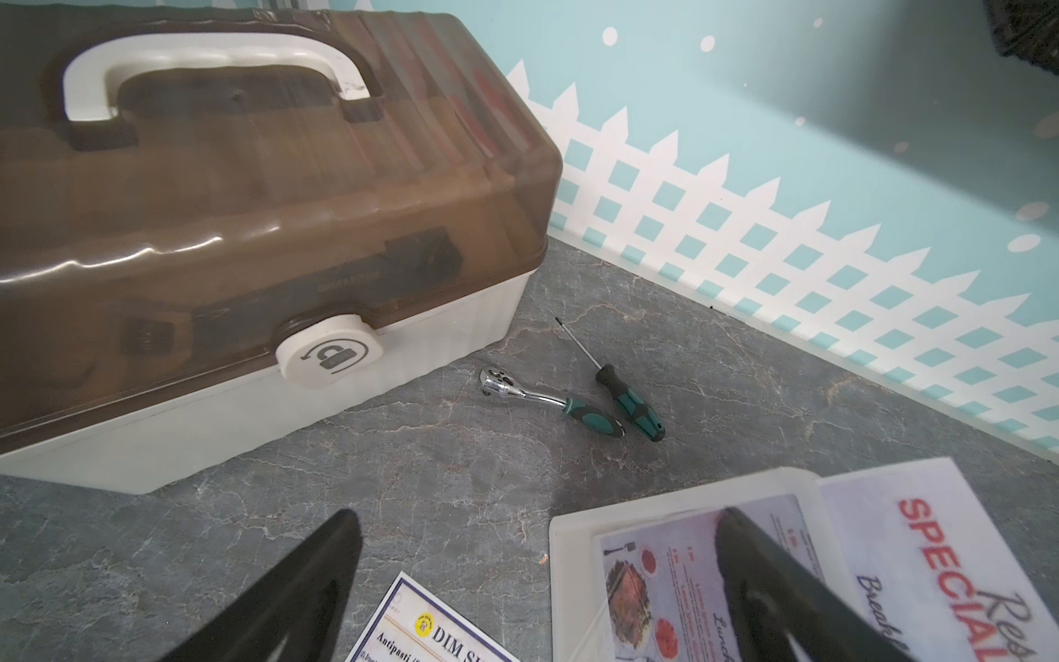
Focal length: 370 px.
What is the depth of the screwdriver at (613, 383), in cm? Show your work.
Real size: about 16.1 cm
Endpoints: (556, 320), (662, 437)
Apparent size = sqrt((662 - 556)^2 + (437 - 320)^2) = 158 px
Distance = focal length * real size / apparent size = 370 * 16.1 / 158 = 37.7 cm
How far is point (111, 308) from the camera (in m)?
0.142
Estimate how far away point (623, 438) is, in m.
0.377
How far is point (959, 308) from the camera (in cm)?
44.8
